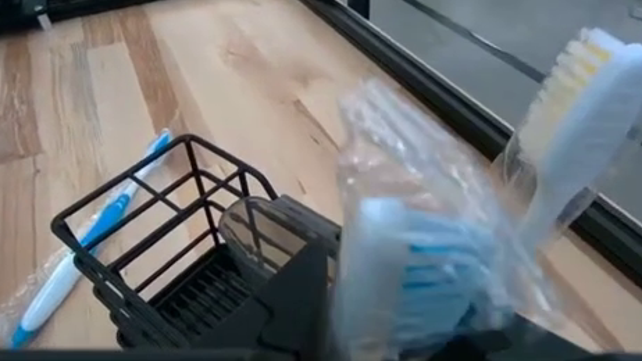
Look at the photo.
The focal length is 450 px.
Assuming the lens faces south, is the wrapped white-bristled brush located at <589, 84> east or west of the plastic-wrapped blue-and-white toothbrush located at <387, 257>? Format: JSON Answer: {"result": "west"}
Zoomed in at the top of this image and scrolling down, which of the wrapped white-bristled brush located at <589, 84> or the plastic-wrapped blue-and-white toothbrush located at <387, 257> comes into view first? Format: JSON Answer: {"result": "the wrapped white-bristled brush"}
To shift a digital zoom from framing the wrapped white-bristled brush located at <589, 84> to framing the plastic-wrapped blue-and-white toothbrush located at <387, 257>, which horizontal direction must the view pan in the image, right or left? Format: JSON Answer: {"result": "left"}
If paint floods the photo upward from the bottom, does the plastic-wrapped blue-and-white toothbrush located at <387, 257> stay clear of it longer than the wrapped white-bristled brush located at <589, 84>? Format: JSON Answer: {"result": "no"}
